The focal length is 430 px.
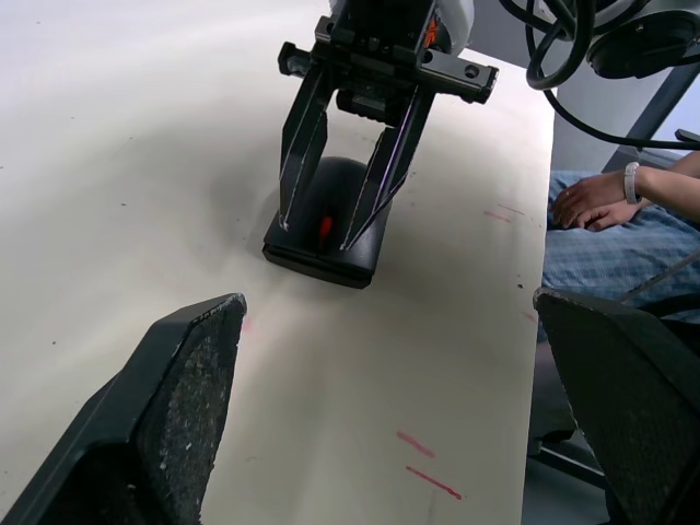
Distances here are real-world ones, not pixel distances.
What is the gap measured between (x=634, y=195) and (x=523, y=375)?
780mm

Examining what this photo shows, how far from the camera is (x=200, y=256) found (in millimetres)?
214

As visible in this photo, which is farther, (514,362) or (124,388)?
(514,362)

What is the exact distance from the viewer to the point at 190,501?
0.229 ft

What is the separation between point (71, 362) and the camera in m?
0.16

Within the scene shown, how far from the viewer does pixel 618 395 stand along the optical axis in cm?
7.2

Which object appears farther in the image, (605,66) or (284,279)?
(605,66)

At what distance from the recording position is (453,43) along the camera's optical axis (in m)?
0.19

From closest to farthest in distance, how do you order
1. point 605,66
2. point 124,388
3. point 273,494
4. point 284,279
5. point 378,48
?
1. point 124,388
2. point 273,494
3. point 378,48
4. point 284,279
5. point 605,66

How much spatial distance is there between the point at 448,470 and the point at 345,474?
4.0 cm

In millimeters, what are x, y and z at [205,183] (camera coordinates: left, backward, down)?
(91, -260, -49)

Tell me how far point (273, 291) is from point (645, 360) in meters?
0.16

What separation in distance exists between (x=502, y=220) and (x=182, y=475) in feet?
0.94

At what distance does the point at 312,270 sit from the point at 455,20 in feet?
0.42

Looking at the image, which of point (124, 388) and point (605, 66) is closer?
point (124, 388)

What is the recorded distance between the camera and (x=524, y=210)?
12.99 inches

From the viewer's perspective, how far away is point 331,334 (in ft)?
0.64

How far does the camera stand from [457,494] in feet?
0.50

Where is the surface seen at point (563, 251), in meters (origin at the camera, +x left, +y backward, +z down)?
(-0.428, -0.877, -0.027)

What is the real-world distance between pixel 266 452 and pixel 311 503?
0.075ft

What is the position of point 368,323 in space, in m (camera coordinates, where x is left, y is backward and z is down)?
(-0.007, -0.205, 0.028)

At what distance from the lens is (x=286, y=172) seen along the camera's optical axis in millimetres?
201

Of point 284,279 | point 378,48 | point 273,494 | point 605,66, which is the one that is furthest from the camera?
point 605,66
